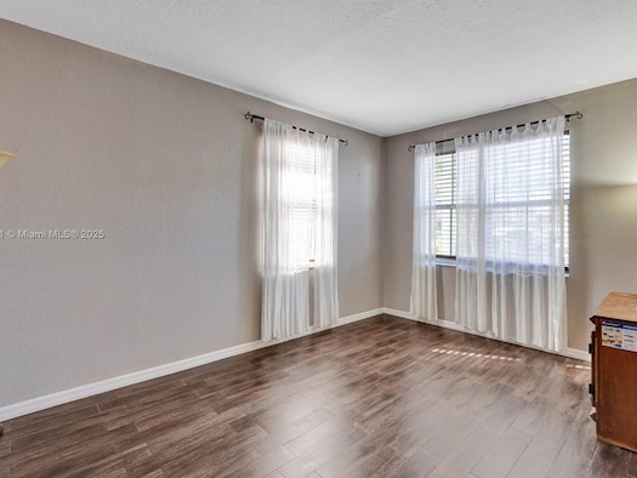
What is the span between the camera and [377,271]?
4.84m

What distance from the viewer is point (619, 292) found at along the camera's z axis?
267cm

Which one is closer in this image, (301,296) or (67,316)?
(67,316)

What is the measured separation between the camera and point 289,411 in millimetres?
2290

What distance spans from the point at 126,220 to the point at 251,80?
170 cm

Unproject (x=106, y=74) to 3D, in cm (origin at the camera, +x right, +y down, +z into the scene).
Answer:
(-168, -131, 261)

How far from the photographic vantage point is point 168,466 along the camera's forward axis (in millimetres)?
1791

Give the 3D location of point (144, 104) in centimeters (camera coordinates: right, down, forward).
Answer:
(-147, -115, 279)

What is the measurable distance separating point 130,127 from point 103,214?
747 millimetres

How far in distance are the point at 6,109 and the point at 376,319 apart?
4.30 meters

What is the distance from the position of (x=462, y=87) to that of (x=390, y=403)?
297 cm

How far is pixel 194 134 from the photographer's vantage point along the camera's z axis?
306cm

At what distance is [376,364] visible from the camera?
304 cm

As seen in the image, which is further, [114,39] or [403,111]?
[403,111]

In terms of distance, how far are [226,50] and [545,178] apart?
3277 mm

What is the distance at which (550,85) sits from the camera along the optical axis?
2.93 m

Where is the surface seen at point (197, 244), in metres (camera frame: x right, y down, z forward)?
(-1.14, 0.05, 3.10)

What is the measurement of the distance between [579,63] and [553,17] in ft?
2.79

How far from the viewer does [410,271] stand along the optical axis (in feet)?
14.9

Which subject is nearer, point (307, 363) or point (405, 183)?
point (307, 363)

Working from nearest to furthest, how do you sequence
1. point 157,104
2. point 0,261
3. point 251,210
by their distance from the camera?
point 0,261 → point 157,104 → point 251,210

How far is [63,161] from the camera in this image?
247 cm

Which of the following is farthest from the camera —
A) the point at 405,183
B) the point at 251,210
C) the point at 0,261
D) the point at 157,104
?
the point at 405,183
